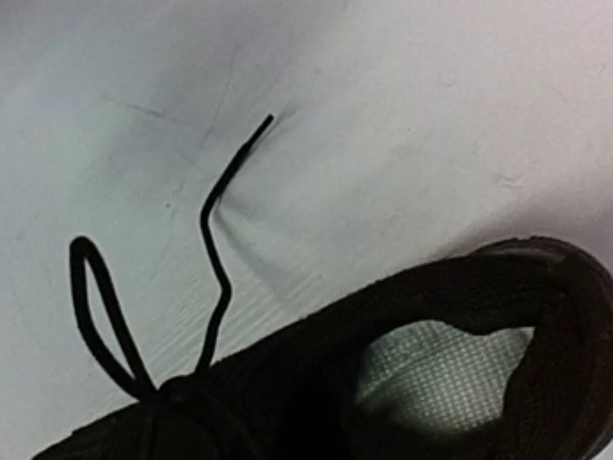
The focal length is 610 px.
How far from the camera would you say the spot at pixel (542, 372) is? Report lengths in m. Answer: 0.129m
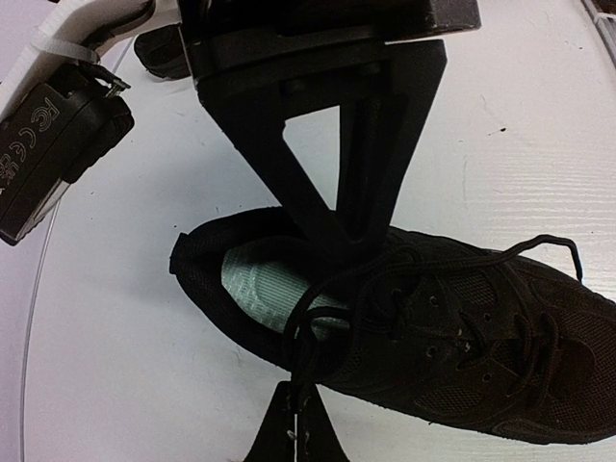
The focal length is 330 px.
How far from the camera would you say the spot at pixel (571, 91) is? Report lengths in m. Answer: 0.197m
